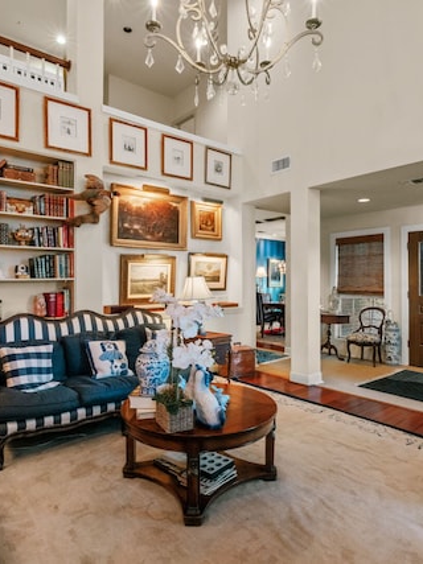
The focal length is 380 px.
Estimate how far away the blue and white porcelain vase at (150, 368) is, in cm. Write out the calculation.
Edge pixels: (152, 339), (152, 396)
Real span: about 38.5 cm
Span in pixels = 396 - 339 = 57 px
Depth = focal length * real span / span in pixels = 380 * 38.5 / 57 = 256.7 cm
